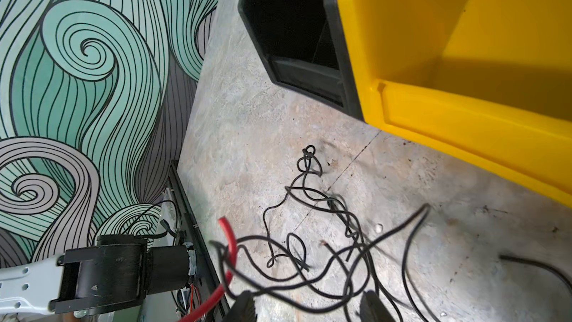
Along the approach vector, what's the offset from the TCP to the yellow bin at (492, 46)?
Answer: Something like 2.8 inches.
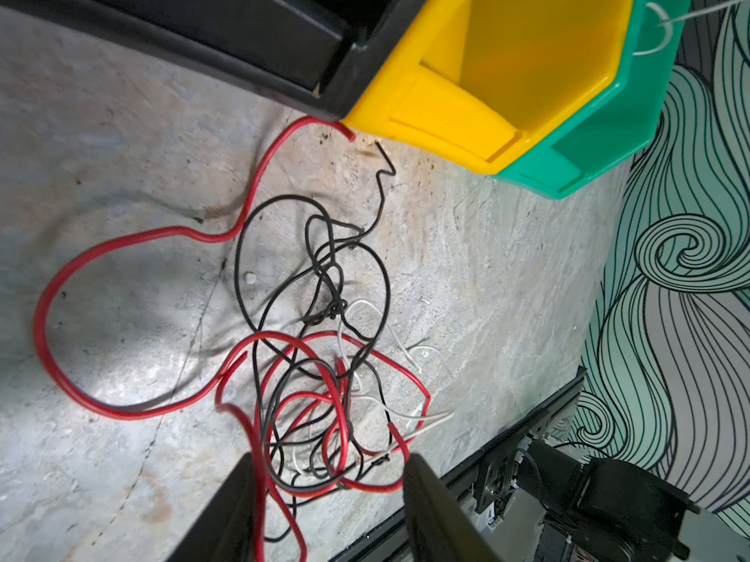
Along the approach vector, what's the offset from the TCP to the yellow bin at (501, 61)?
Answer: Something like 5.9 inches.
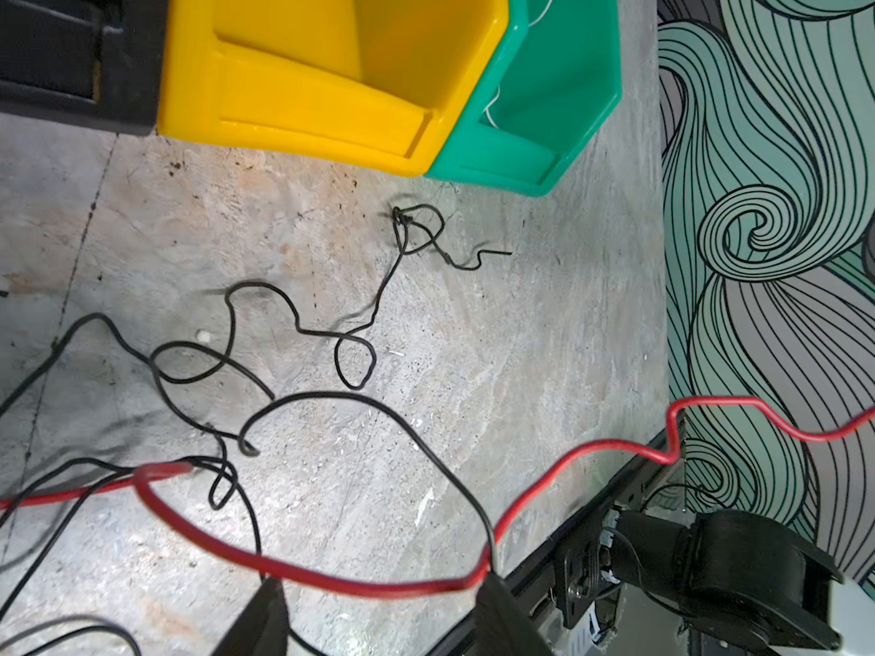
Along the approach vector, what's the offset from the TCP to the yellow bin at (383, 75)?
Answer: Something like 6.9 inches.
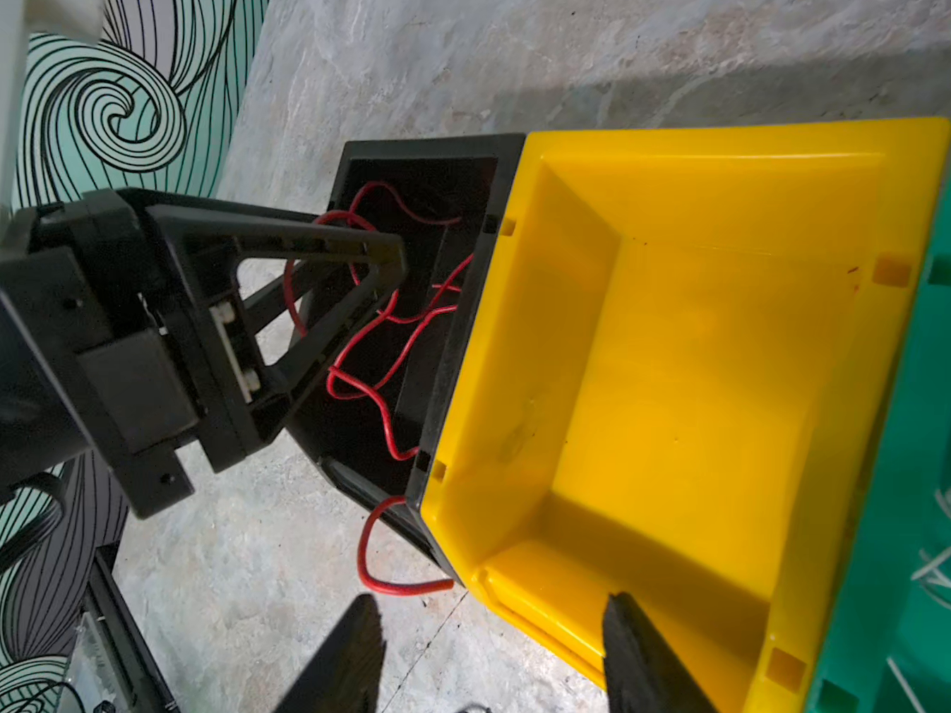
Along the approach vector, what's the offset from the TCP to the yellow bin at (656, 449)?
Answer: Something like 4.0 inches.
